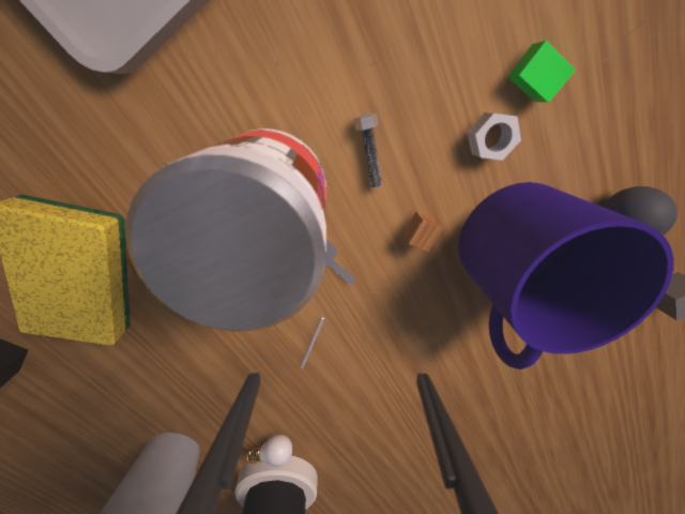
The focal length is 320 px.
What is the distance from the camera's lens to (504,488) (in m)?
0.398

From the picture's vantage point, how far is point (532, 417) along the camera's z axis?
1.107 feet

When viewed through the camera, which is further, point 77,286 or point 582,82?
point 77,286

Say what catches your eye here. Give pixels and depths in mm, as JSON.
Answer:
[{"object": "sponge", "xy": [65, 269], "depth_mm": 210}, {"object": "can", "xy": [233, 231], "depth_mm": 113}, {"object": "nut", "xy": [505, 138], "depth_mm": 202}, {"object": "bolt", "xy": [369, 146], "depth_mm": 198}, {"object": "block", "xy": [422, 231], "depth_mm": 215}, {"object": "mug", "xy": [569, 280], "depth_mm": 229}]

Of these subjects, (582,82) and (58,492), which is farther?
(58,492)

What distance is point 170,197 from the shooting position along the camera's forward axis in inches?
4.19

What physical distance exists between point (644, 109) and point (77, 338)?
0.424 metres

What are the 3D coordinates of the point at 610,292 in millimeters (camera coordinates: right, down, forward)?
(170, 23, 200)

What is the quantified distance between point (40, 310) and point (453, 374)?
33.8 cm

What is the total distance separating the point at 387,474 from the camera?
0.374 meters

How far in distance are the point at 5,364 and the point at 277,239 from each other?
11.59 inches

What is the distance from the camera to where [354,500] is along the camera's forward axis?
39.5 cm

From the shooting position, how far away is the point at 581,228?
6.05 inches

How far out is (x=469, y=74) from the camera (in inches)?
7.51

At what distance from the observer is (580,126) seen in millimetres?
207

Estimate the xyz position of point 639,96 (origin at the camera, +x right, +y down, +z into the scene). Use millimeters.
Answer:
(188, -101, 201)

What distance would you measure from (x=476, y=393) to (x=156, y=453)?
316 millimetres

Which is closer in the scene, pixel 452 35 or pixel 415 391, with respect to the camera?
pixel 452 35
